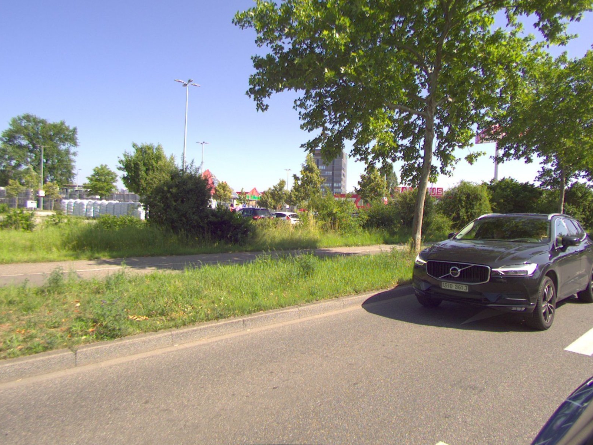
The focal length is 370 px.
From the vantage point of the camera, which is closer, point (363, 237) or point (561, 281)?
point (561, 281)

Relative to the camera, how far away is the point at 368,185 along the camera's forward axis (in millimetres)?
33697

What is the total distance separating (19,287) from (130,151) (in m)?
29.1

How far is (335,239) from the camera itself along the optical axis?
18.0 m

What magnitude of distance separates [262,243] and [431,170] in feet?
23.6

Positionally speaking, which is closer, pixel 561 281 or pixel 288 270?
pixel 561 281

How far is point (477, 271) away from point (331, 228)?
14512mm

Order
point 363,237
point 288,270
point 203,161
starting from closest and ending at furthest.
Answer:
point 288,270 → point 203,161 → point 363,237

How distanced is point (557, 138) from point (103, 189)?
55916mm

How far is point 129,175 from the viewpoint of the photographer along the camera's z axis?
32.8 m

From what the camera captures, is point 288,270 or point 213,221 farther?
point 213,221

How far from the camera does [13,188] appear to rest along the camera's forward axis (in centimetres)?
5976

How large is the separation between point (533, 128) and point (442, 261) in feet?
65.3

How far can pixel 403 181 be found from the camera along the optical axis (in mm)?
14316

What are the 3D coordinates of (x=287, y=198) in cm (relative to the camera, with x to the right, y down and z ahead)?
(-143, -352, 5718)

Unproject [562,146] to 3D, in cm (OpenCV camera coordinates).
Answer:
(1306, -359, 1862)

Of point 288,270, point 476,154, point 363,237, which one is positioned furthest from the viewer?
point 363,237

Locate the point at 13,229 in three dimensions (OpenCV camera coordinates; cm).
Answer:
(-948, 23, 1193)

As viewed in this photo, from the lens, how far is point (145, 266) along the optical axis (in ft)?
32.1

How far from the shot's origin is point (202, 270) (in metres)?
8.59

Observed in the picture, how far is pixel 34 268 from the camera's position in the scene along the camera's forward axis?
29.1ft

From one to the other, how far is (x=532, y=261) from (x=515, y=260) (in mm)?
241

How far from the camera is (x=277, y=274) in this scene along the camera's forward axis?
768cm
